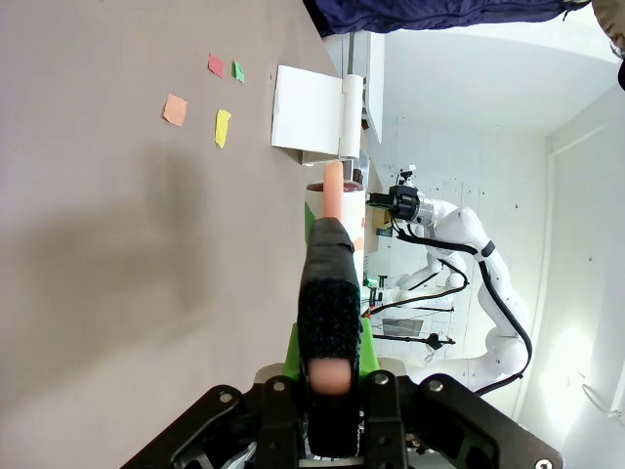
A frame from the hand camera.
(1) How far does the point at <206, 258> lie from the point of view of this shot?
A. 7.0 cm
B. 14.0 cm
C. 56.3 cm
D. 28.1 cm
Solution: D.
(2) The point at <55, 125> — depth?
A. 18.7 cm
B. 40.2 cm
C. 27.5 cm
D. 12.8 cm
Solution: D.
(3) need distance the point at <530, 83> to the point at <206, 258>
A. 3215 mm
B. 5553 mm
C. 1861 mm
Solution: A.
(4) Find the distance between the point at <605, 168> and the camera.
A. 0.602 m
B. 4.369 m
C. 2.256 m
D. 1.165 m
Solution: C.
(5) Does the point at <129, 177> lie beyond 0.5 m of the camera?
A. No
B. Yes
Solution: A.
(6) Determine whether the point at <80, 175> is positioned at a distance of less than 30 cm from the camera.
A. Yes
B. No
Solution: A.
